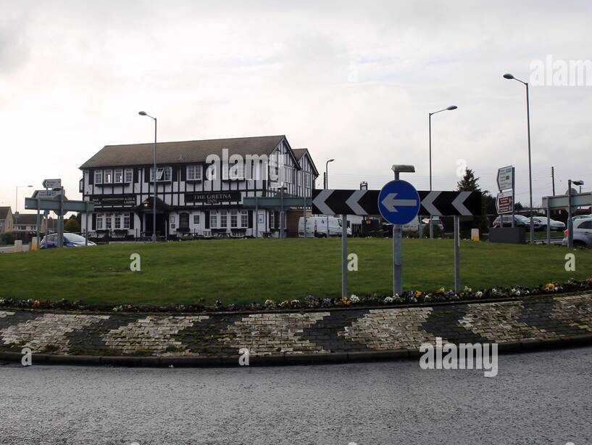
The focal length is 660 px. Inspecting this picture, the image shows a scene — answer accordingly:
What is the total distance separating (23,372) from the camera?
10.3 metres

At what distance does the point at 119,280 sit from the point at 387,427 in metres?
11.6

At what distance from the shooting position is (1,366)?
35.7 feet

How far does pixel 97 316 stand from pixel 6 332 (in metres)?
1.77

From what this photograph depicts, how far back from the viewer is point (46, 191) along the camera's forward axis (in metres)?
29.0

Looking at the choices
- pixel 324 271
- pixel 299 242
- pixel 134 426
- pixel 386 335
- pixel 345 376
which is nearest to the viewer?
pixel 134 426

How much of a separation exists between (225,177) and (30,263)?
45.7 m

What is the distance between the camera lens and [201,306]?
1317 centimetres

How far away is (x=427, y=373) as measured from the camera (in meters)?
9.82

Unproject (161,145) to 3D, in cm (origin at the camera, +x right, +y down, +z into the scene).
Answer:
(-1518, -864, 7293)

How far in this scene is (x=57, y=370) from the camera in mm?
10472

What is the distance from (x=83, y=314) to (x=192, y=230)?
5491cm

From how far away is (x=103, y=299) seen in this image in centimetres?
1432

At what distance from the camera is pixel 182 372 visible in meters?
10.4

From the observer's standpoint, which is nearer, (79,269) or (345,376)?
(345,376)

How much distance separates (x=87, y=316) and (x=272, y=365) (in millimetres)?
4215

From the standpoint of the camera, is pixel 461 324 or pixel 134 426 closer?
pixel 134 426

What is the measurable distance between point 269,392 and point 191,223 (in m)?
60.2

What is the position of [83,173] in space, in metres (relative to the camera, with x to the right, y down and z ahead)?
(-23.36, -5.41, 70.76)

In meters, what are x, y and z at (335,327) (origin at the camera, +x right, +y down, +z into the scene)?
(0.71, 1.88, 12.03)

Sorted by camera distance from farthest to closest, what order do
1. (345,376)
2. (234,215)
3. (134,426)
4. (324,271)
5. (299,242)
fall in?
(234,215)
(299,242)
(324,271)
(345,376)
(134,426)

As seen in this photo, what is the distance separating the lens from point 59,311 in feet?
43.8

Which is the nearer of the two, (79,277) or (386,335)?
(386,335)
